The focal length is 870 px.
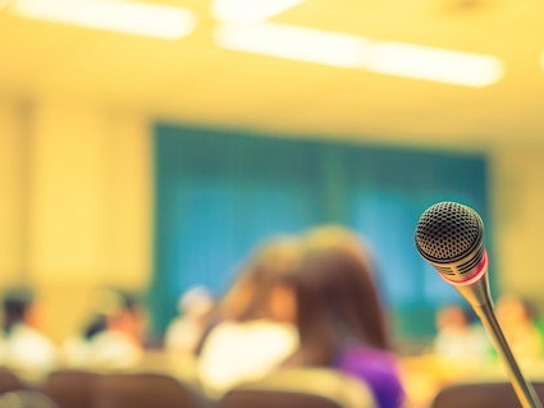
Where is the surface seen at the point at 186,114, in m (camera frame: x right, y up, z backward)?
(-0.75, 0.78, -7.67)

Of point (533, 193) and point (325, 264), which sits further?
point (533, 193)

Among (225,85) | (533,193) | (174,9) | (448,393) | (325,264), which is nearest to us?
(448,393)

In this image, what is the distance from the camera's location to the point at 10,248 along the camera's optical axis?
24.0ft

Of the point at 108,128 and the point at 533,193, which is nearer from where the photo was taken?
the point at 108,128

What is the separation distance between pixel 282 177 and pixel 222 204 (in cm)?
72

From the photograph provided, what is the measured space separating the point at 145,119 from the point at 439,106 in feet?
8.91

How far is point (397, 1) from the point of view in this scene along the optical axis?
10.7 feet

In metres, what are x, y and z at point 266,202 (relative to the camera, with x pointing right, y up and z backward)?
(-0.05, 0.01, -8.50)

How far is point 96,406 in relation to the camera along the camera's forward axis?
2.54 meters

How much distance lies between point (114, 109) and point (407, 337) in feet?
12.5

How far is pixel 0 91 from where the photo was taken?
702 cm

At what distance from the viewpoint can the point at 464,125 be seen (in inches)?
274

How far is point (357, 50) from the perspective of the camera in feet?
16.3

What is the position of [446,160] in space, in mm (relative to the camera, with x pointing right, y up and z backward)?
(1890, 472, -9412)

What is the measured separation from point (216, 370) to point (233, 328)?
0.17m

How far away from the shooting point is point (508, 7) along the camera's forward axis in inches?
105

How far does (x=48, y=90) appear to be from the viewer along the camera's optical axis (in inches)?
272

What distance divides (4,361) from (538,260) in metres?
7.03

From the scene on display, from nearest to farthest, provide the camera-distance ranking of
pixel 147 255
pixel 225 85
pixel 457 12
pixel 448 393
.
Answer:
pixel 448 393 < pixel 457 12 < pixel 225 85 < pixel 147 255

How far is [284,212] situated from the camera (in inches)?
339

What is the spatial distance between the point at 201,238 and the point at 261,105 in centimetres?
151

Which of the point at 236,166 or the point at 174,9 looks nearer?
the point at 174,9
